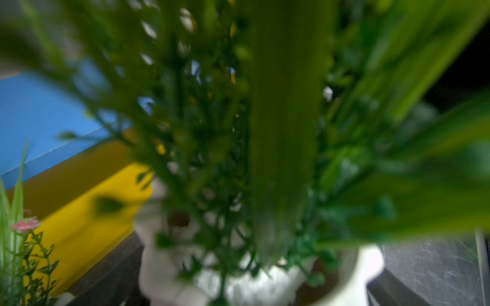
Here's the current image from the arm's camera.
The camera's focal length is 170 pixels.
Question: What is the distance that the fingertips are from the white ribbed pot at (155, 281)? Tell me briefly.
Answer: Roughly 4.8 cm.

